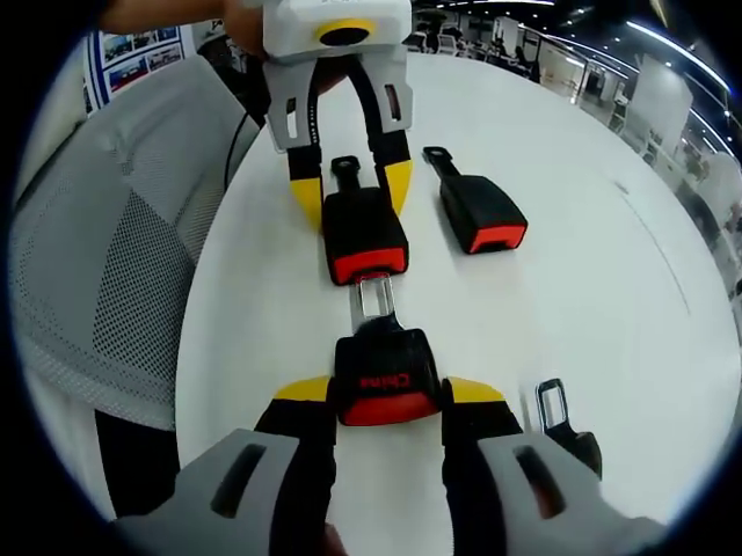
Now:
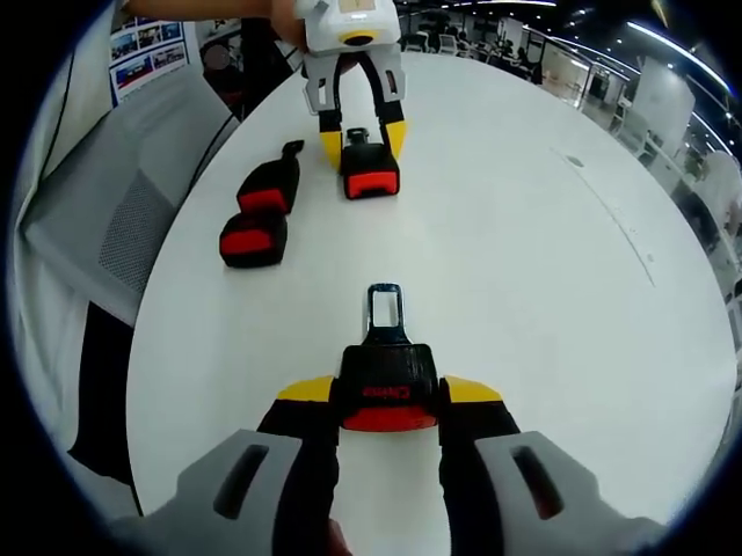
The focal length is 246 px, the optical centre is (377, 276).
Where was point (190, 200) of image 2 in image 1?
[219, 237]
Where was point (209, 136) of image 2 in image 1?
[228, 143]
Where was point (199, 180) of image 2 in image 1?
[225, 204]
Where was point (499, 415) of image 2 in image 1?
on the gripper
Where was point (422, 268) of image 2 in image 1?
[558, 343]
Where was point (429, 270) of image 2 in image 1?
[563, 344]
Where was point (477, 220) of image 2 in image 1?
[581, 278]
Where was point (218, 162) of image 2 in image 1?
[247, 179]
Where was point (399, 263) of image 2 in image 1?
[540, 341]
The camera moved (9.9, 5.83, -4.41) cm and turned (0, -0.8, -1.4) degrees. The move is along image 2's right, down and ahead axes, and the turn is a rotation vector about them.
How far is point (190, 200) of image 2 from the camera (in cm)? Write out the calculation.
Match in image 1: (219, 237)
Lens distortion: too large to triangulate
Estimated depth ≈ 24.2 cm
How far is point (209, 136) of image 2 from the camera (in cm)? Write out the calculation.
Match in image 1: (228, 143)
Lens distortion: too large to triangulate
Estimated depth ≈ 30.8 cm
